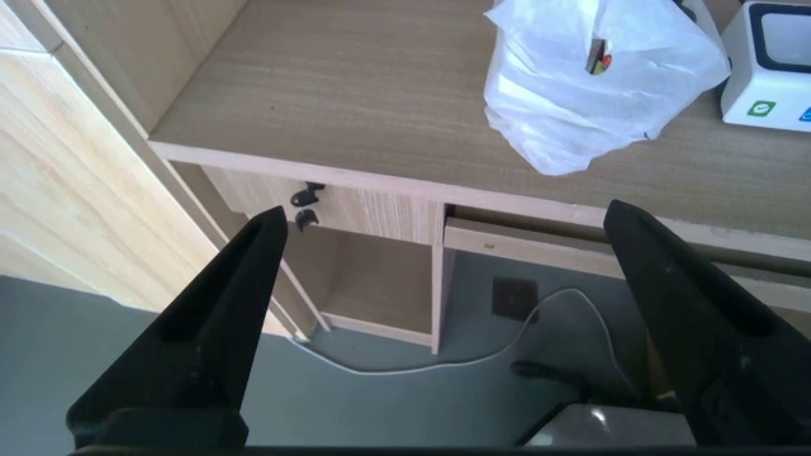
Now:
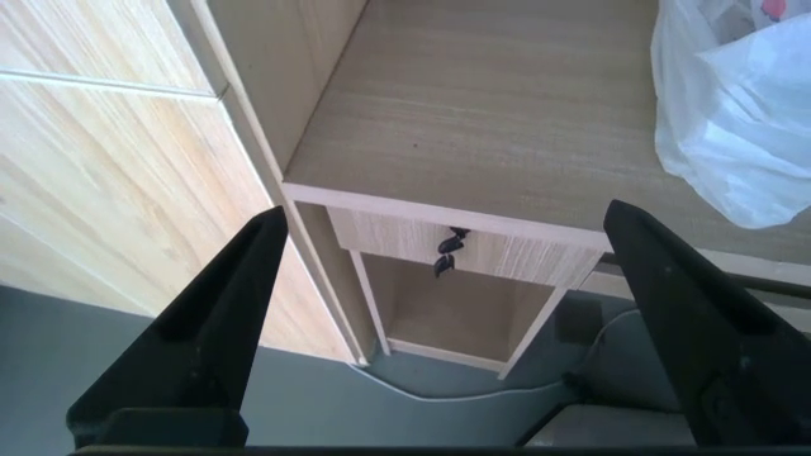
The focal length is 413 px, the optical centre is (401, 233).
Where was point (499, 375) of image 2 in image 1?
[433, 349]
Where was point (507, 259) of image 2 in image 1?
[369, 215]
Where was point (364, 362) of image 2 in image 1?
[303, 338]
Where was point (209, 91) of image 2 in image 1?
[40, 47]
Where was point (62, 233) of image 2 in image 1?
out of view
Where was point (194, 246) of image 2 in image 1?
[99, 211]
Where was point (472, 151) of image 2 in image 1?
[320, 112]
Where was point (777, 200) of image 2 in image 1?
[567, 148]
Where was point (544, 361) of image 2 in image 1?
[477, 337]
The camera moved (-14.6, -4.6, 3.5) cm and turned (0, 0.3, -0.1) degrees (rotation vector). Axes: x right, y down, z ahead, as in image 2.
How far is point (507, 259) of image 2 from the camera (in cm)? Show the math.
Same point in image 1: (369, 215)
Lens distortion: small
Corrected for the turn = (369, 215) rotated by (0, -0.3, 0.1) degrees = (367, 215)
Disparity in x = 367 - 507 = -140 px
Pixels from centre = 367 - 401 = -34 px
Depth = (focal length * move right - pixels from centre * move ahead) / disparity = (413 * (-14.6) - (-34) * 3.5) / (-140) = (-6029.8 - (-119)) / (-140) = -5910.8 / (-140) = 42.2 cm
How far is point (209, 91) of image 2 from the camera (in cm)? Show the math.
Same point in image 1: (40, 47)
Lens distortion: small
Corrected for the turn = (40, 47) rotated by (0, -0.3, 0.1) degrees = (36, 46)
Disparity in x = 36 - 209 = -173 px
Pixels from centre = 36 - 401 = -365 px
Depth = (focal length * move right - pixels from centre * move ahead) / disparity = (413 * (-14.6) - (-365) * 3.5) / (-173) = (-6029.8 - (-1277.5)) / (-173) = -4752.3 / (-173) = 27.5 cm
